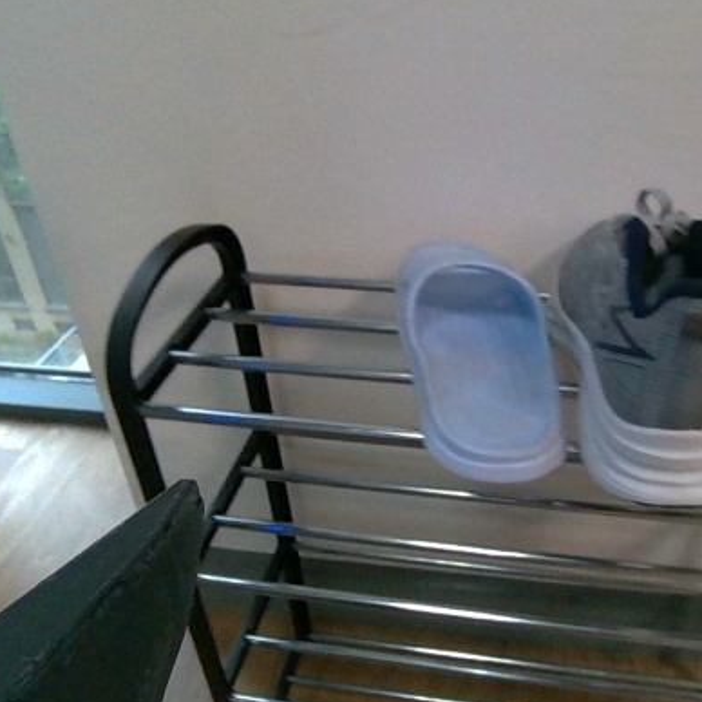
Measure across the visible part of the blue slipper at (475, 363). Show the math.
Real size ≈ 8.6 cm
Endpoints: (414, 376), (550, 349)
Size in pixels = √((550 − 414)² + (376 − 349)²) = 139 px
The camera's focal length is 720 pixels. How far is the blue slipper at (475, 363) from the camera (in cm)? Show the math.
Depth = focal length × real size / size in pixels = 720 × 8.6 / 139 = 44.5 cm
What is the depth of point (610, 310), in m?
0.366
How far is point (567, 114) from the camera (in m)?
0.521
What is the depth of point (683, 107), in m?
0.507
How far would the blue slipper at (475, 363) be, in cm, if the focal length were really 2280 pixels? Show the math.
Depth = focal length × real size / size in pixels = 2280 × 8.6 / 139 = 141.1 cm
